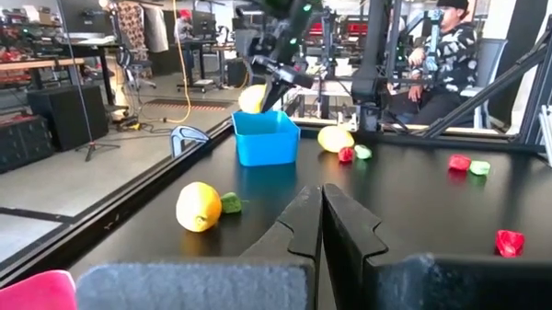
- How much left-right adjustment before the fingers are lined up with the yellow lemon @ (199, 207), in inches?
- left 5.0 in
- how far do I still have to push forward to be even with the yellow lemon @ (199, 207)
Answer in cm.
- 21.4 cm
